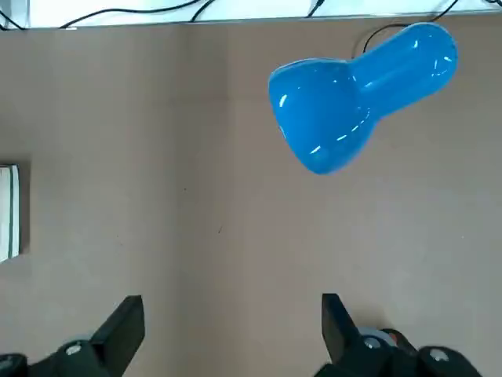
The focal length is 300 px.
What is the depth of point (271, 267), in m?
0.56
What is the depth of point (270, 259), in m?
0.56
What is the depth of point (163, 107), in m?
0.55
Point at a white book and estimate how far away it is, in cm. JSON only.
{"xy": [9, 173], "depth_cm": 54.5}
